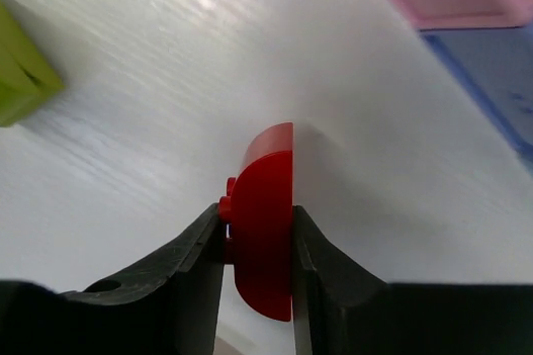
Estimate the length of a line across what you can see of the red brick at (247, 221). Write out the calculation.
True size ≈ 2.3 cm
Edge pixels: (222, 221), (291, 222)
Size in the image = sqrt((291 - 222)^2 + (222 - 221)^2) = 69 px
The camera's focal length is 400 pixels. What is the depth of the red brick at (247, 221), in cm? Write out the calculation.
Depth = focal length * true size / size in the image = 400 * 2.3 / 69 = 13.3 cm
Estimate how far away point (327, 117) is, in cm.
17.3
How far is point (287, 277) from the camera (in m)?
0.13
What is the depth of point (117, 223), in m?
0.19
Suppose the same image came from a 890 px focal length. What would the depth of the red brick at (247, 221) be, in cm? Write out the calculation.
Depth = focal length * true size / size in the image = 890 * 2.3 / 69 = 29.7 cm
